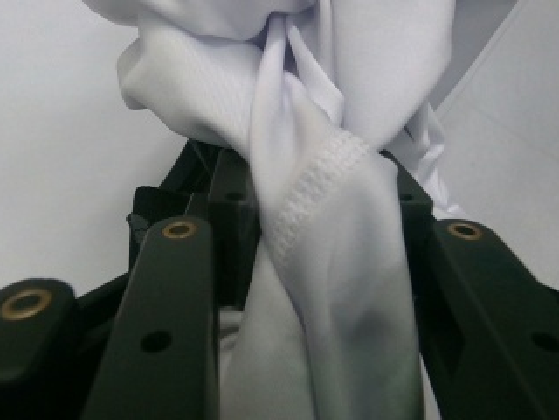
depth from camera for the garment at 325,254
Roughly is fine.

7 centimetres.

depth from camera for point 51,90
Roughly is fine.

21 centimetres.

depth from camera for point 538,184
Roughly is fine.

21 centimetres.

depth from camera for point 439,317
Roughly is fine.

7 centimetres.

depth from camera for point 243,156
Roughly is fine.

10 centimetres.

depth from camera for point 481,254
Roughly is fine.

7 centimetres.

